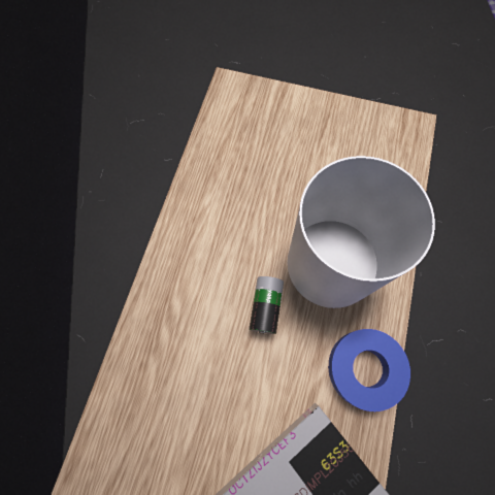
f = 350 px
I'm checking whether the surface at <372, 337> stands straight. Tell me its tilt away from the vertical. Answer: About 90 degrees.
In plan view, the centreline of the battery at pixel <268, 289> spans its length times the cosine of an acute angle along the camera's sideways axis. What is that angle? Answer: About 80 degrees.
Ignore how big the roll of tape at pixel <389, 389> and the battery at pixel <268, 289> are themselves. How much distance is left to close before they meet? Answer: About 5 centimeters.
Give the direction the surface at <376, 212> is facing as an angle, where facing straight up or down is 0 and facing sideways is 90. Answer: About 90 degrees.
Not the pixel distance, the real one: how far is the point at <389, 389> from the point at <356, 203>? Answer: About 17 centimeters.
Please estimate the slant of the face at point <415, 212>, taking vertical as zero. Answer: About 0 degrees.
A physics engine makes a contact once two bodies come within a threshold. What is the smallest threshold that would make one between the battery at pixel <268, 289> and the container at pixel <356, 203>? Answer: About 1 centimeter.
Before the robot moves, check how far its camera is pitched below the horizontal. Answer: About 72 degrees.
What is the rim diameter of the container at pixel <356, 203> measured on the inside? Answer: About 9 centimeters.
